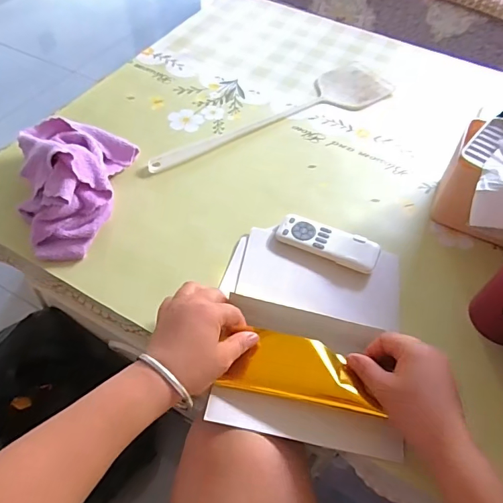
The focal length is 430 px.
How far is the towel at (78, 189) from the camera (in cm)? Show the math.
Edge pixels: (63, 117), (63, 261)
Real size ≈ 18.3 cm
Size in the image = 261 - 117 = 144 px
Depth = focal length × real size / size in the image = 430 × 18.3 / 144 = 54.6 cm
